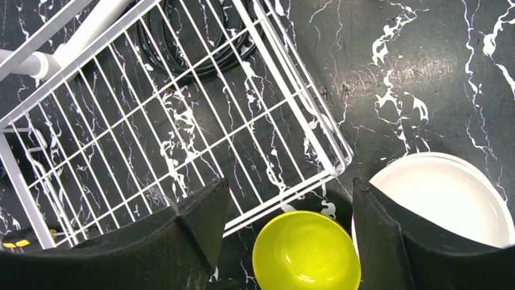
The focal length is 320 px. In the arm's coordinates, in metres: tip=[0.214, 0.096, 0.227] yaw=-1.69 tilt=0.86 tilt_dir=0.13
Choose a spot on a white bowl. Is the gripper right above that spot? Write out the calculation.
White bowl: pixel (432, 182)
Spot straight below the gripper: (349, 154)
Offset right in the picture: about 0.076 m
Offset up in the picture: about -0.014 m
Picture right, in the arm's axes = (cos(yaw), sin(yaw)) = (cos(-1.69), sin(-1.69)) = (-0.119, -0.993)
Picture up, in the arm's axes = (-sin(yaw), cos(yaw)) = (0.993, -0.119)
Move = offset right * picture right + offset up * picture up = 0.076 * (-0.119, -0.993) + (-0.014) * (0.993, -0.119) = (-0.023, -0.074) m
Target = tip + move = (0.214, 0.096) + (-0.023, -0.074) = (0.191, 0.022) m
Length of the move = sqrt((-0.023)^2 + (-0.074)^2) = 0.077 m
Lined up (within 0.02 m)? 0.077 >= 0.02, so no
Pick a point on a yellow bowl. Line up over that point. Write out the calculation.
Yellow bowl: pixel (305, 260)
Spot straight below the gripper: (349, 154)
Offset right in the picture: about -0.051 m
Offset up in the picture: about -0.123 m
Picture right, in the arm's axes = (cos(yaw), sin(yaw)) = (cos(-1.69), sin(-1.69)) = (-0.119, -0.993)
Picture up, in the arm's axes = (-sin(yaw), cos(yaw)) = (0.993, -0.119)
Move = offset right * picture right + offset up * picture up = -0.051 * (-0.119, -0.993) + (-0.123) * (0.993, -0.119) = (-0.116, 0.065) m
Target = tip + move = (0.214, 0.096) + (-0.116, 0.065) = (0.098, 0.161) m
Length of the move = sqrt((-0.116)^2 + 0.065^2) = 0.133 m
Lined up before the move (within 0.02 m)? 0.133 >= 0.02, so no
